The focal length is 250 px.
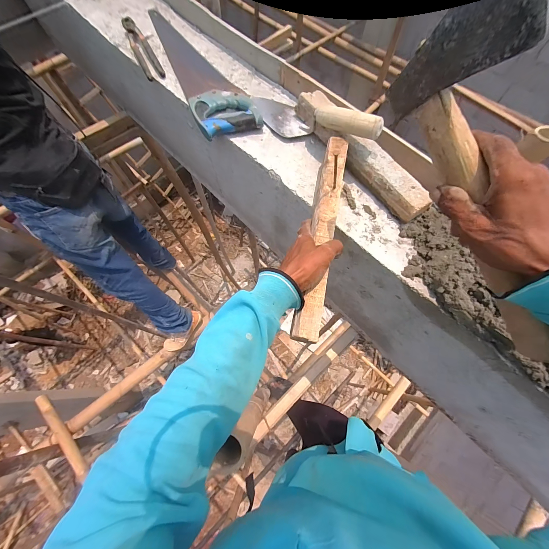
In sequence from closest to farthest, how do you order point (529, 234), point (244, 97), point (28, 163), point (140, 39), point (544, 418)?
point (529, 234), point (544, 418), point (244, 97), point (140, 39), point (28, 163)

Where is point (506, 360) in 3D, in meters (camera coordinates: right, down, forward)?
(0.348, 0.130, 0.368)

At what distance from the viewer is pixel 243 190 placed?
2.210ft

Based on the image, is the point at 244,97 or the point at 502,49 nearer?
the point at 502,49

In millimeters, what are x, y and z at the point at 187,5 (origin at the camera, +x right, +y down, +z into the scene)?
(-216, -671, 667)

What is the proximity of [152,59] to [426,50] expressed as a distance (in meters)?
0.646

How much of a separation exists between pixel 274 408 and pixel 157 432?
49.0 centimetres

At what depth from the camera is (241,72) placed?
61.6cm

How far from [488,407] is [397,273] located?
33.4 cm

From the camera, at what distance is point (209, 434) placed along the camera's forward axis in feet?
0.883

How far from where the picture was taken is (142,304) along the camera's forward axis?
3.703ft

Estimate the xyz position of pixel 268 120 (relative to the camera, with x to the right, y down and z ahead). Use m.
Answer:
(-0.012, -0.320, 0.544)

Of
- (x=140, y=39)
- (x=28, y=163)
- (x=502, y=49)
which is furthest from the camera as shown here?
(x=28, y=163)

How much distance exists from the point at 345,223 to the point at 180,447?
1.340 ft

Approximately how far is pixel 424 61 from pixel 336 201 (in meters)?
0.214

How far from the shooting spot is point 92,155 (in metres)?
0.922

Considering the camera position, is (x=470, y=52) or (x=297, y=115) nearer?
(x=470, y=52)

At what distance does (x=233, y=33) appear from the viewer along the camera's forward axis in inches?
23.96

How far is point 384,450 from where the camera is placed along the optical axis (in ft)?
1.449

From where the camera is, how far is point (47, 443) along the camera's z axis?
120.2 centimetres

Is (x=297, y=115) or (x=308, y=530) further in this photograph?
(x=297, y=115)

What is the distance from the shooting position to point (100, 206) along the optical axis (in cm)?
99.8

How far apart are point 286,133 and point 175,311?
0.987m
